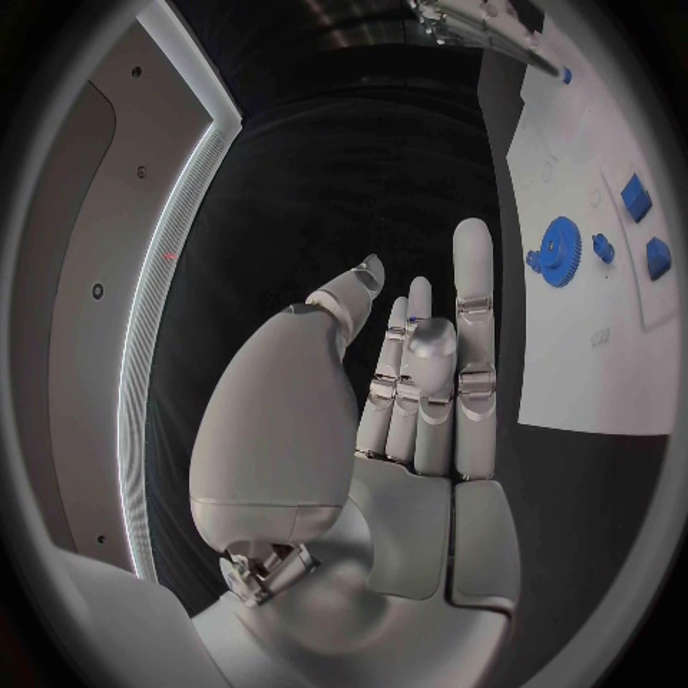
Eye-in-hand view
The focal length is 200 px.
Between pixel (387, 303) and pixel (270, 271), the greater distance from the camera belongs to pixel (270, 271).
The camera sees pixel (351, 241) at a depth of 57.4 cm.
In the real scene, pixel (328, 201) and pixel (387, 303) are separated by 37.7 cm, point to point.
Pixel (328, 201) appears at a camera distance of 62.5 cm.
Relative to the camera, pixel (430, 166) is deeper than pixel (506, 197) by 26.8 cm.
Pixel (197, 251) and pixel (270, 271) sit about 66.5 cm from each other.
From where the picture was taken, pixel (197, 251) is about 88.3 cm away.
